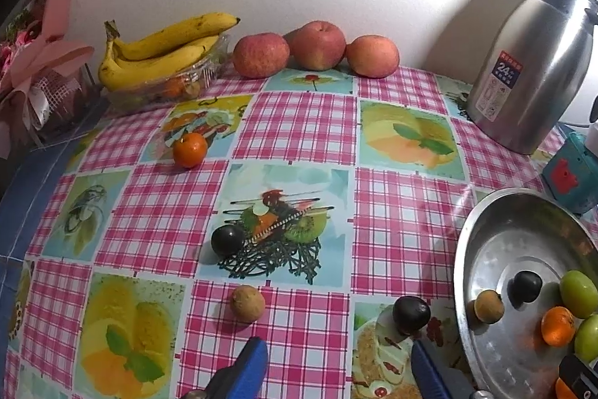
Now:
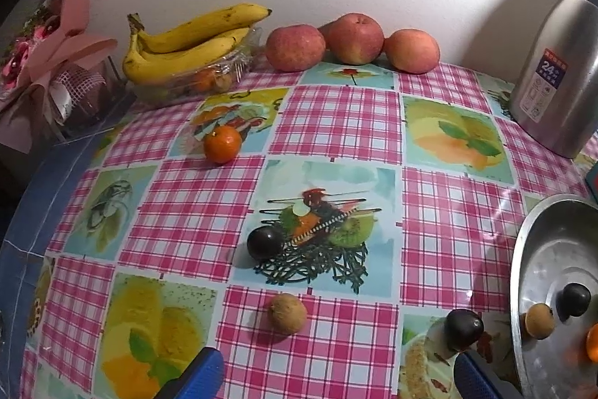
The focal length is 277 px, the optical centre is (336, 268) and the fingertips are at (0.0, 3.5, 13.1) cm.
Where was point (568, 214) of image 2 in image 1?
[519, 206]
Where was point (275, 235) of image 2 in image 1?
[236, 233]
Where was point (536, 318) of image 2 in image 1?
[485, 304]
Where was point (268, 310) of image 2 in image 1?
[230, 301]
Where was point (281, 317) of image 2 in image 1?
[241, 306]
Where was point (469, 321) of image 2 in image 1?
[416, 306]
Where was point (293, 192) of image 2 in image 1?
[253, 194]
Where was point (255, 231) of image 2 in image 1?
[218, 229]
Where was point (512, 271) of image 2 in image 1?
[457, 260]
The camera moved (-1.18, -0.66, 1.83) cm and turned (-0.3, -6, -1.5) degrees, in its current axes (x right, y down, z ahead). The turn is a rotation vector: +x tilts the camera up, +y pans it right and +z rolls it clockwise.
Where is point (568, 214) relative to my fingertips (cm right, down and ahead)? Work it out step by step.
Same point in image 1: (519, 206)
Lens distortion: too large to triangulate
Depth by eye: about 18.8 cm
Right of the camera: about 21.6 cm
Down from the camera: about -5.0 cm
Offset = (right, down, depth) - fingertips = (21.6, -5.0, 18.8) - (0.0, 3.5, 13.1) = (21.6, -8.5, 5.7) cm
Between the fingers? no
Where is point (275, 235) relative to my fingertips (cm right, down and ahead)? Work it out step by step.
Same point in image 1: (236, 233)
Lens distortion: small
Without the rotation = (236, 233) rotated by (0.3, 6, 1.5) degrees = (269, 230)
Parallax in x = 269 - 275 = -6 px, too small to triangulate
Depth by eye: about 18.5 cm
Right of the camera = (x - centre x) * depth / focal length = (275 - 336) * 18.5 / 277 = -4.1 cm
Down from the camera = (y - centre y) * depth / focal length = (235 - 268) * 18.5 / 277 = -2.2 cm
Offset = (right, down, depth) - fingertips = (-4.1, -2.2, 18.5) - (0.0, 3.5, 13.1) = (-4.1, -5.7, 5.4) cm
Between the fingers? no
